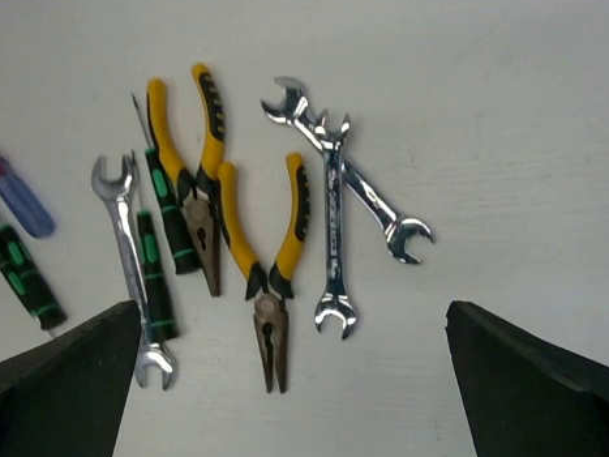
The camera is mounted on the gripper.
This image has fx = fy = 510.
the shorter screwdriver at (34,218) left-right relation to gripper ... left
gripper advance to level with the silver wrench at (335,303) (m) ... 0.112
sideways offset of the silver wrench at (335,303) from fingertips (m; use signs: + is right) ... 0.028
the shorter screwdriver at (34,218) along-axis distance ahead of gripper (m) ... 0.205
